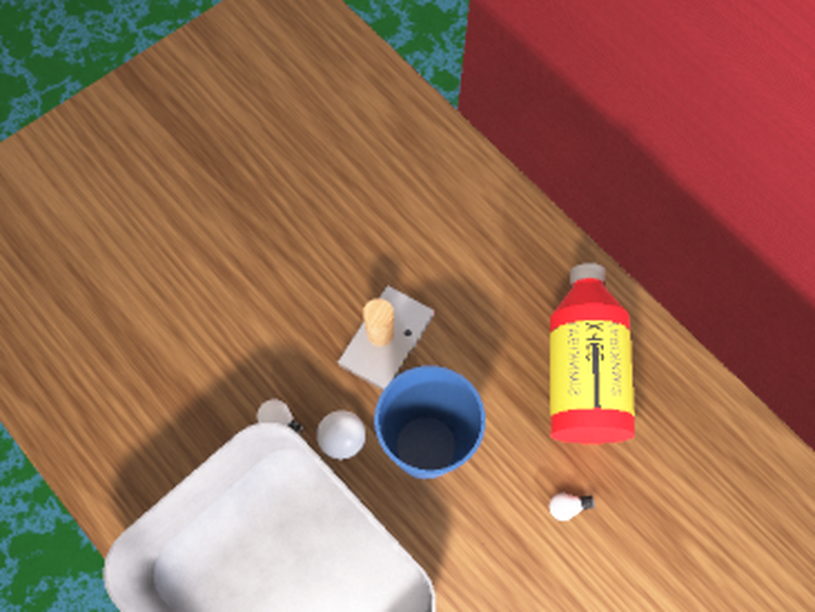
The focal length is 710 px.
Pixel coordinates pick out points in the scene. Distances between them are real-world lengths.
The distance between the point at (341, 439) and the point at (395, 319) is 12 centimeters.
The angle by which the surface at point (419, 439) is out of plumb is 90 deg.
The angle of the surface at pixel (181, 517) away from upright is 1 deg.
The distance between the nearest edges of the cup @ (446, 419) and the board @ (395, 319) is 3 centimeters.
